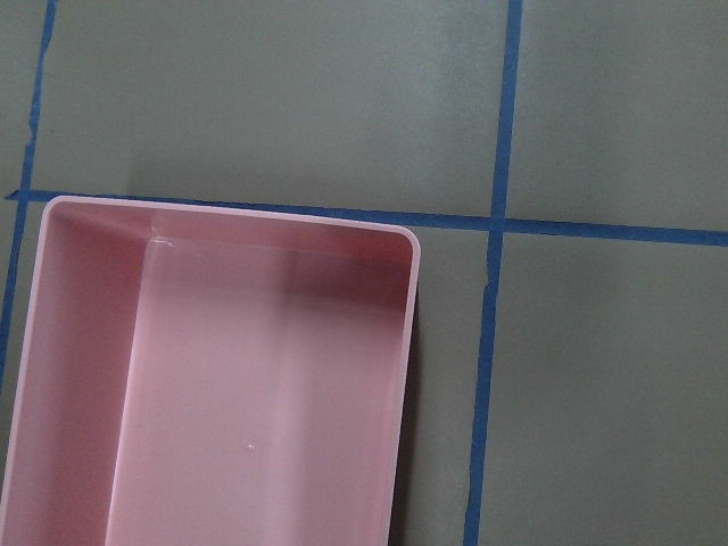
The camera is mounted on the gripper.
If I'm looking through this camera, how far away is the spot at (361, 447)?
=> 0.392 metres
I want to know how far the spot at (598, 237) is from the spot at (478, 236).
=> 0.085 metres
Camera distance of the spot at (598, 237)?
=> 0.377 metres
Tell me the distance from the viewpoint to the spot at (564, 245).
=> 0.381 metres
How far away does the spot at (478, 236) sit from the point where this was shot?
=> 0.392 metres
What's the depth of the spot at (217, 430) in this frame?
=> 0.410 metres
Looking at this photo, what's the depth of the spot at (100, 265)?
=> 0.387 metres
